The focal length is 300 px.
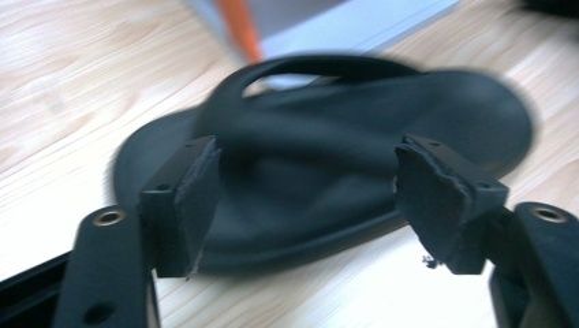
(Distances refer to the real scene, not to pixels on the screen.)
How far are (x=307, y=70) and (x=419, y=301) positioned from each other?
0.167 m

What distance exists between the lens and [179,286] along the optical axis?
0.529ft

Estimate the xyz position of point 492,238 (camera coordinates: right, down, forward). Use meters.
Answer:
(0.050, 0.018, 0.073)

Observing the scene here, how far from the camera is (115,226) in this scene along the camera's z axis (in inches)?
2.72

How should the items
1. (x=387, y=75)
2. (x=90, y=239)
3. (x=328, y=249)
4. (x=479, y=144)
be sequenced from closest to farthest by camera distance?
(x=90, y=239)
(x=328, y=249)
(x=479, y=144)
(x=387, y=75)

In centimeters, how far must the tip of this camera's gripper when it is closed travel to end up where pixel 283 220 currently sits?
7.5

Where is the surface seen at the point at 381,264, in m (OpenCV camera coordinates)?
(0.055, 0.060, 0.178)

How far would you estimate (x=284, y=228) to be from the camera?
17.0cm

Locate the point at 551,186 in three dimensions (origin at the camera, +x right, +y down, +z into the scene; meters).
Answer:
(0.191, 0.016, 0.215)

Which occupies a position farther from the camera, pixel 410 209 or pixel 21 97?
pixel 21 97

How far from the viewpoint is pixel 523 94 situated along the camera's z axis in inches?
10.06

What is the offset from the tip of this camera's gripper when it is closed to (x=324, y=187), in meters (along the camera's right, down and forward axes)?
(0.016, 0.019, 0.074)

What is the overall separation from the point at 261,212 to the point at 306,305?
0.187 feet

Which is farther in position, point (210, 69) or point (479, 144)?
point (210, 69)

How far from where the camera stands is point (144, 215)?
73 mm

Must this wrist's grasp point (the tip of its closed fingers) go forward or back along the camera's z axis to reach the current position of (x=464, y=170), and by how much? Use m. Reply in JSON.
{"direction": "back", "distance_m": 0.027}

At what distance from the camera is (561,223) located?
6.6 centimetres

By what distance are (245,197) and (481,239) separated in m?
0.124

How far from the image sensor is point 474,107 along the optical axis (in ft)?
0.705

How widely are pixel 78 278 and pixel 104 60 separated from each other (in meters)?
0.225

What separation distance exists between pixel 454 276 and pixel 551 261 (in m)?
0.142

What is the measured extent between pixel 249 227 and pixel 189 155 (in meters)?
0.086

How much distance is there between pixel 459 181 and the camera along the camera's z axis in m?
0.078

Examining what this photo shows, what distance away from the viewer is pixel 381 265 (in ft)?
0.581

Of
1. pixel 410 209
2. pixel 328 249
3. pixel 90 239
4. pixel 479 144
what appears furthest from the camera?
pixel 479 144

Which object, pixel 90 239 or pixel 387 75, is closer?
pixel 90 239

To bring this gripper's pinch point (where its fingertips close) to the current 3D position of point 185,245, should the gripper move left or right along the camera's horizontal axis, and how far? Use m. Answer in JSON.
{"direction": "left", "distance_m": 0.031}
